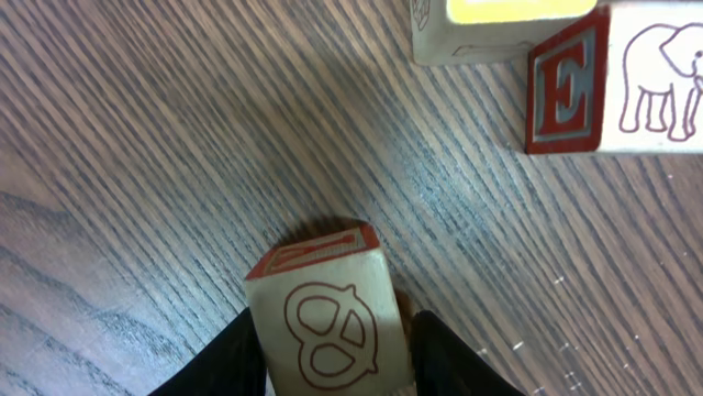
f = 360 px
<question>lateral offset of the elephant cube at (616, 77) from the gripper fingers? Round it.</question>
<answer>Right 5 cm</answer>
